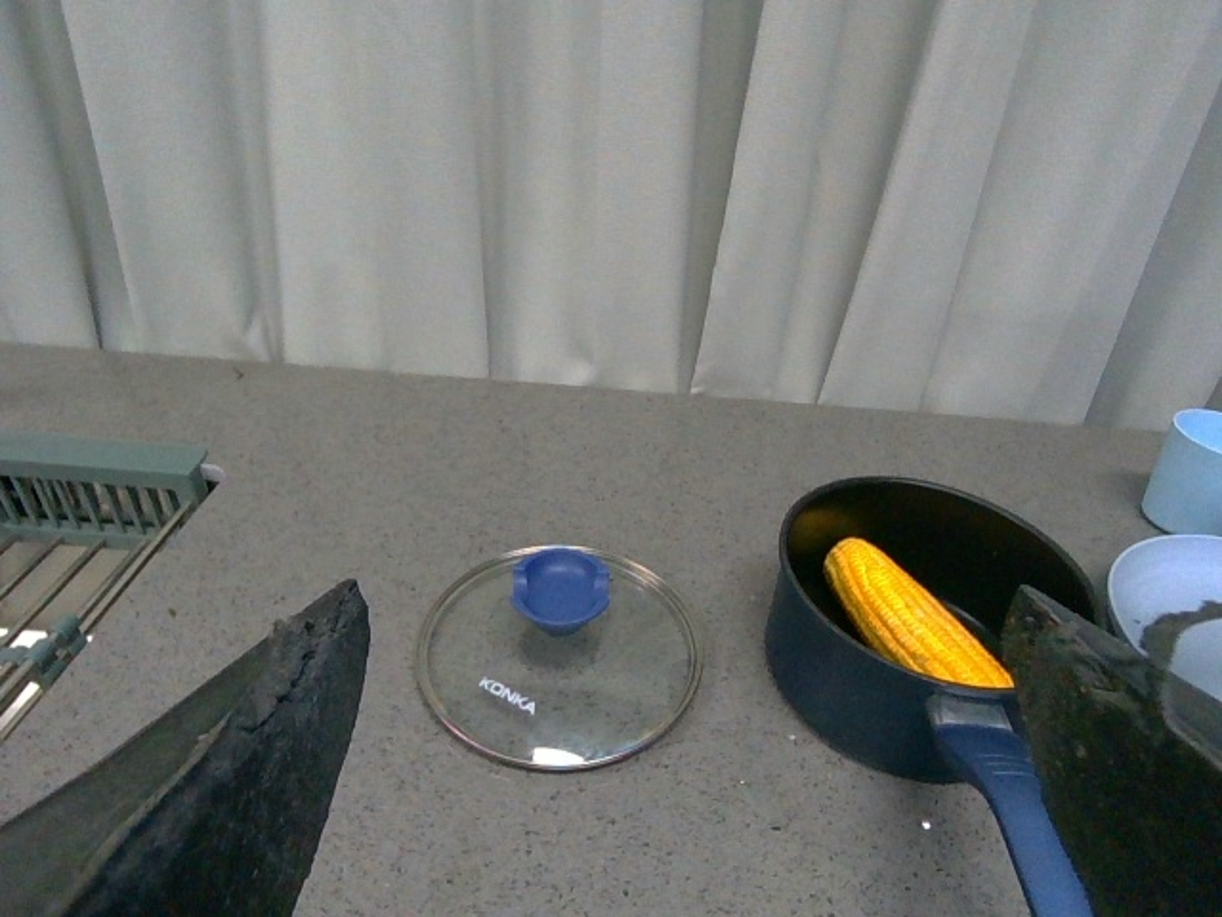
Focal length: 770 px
**Question:** the lid seen at (558, 658) how wide
**Answer:** Somewhere near 169 millimeters.

**Question:** What's the distance to the pot seen at (913, 726) from the camera position?
**Answer:** Approximately 375 millimeters.

**Question:** For this image, determine the depth of the lid seen at (558, 658).
**Answer:** The lid seen at (558, 658) sits about 455 millimeters away.

